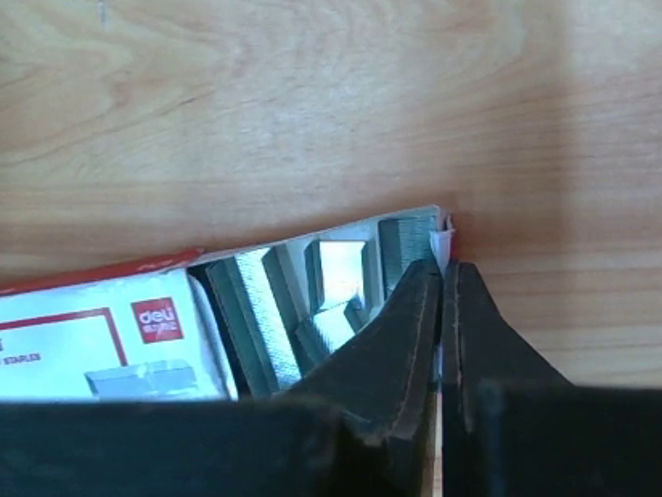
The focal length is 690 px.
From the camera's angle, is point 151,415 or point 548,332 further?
point 548,332

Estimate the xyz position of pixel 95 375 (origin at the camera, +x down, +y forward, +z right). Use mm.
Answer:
(29, 170, -53)

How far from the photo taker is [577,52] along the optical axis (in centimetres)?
12.8

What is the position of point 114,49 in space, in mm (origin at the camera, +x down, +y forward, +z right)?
(-43, 152, -45)

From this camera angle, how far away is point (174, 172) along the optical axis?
6.26 inches

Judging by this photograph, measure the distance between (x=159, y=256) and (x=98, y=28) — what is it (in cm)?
5.2

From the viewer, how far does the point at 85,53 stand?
15.4cm

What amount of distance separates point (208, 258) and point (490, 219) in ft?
0.206

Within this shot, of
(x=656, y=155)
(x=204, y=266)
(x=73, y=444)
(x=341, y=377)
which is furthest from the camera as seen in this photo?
(x=204, y=266)

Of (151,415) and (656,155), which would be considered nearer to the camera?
(151,415)

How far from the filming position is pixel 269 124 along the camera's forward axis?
0.491 feet

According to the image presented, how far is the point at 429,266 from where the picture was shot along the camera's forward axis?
14.2 cm

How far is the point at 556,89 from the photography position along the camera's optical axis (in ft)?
0.432

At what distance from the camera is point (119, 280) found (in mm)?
161

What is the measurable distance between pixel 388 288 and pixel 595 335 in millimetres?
47

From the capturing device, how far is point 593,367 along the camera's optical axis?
0.493 ft

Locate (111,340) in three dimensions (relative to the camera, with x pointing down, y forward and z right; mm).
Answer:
(20, 165, -48)

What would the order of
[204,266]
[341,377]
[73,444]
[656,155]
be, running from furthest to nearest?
[204,266] > [656,155] > [341,377] > [73,444]

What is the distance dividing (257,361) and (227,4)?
0.077m

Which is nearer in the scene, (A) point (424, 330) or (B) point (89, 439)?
(B) point (89, 439)

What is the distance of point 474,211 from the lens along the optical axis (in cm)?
14.5

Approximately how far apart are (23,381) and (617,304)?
0.452ft

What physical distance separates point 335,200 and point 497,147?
0.122ft
